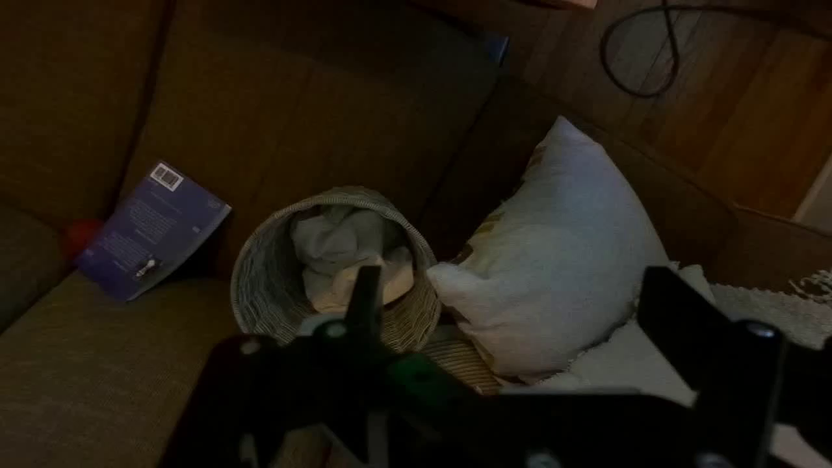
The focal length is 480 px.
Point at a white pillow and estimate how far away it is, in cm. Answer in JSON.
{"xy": [566, 253], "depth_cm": 64.9}
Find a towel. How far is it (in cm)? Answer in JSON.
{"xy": [348, 244], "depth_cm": 78.0}
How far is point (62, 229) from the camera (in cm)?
88.9
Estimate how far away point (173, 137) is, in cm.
85.8
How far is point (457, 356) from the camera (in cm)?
74.6
